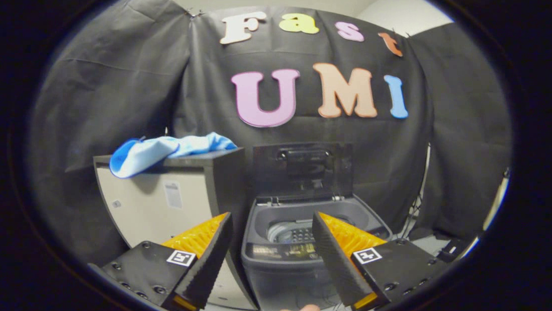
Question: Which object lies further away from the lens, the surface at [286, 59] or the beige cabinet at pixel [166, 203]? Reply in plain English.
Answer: The surface at [286, 59] is the more distant one.

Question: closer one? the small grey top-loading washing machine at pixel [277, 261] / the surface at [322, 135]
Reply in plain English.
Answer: It's the small grey top-loading washing machine at pixel [277, 261].

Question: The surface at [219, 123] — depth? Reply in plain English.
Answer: 725 millimeters.

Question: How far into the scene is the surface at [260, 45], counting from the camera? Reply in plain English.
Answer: 645 millimeters from the camera.

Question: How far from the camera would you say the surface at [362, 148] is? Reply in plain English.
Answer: Roughly 719 millimeters.

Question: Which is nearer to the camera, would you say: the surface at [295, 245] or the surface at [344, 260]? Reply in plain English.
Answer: The surface at [344, 260] is the nearer one.

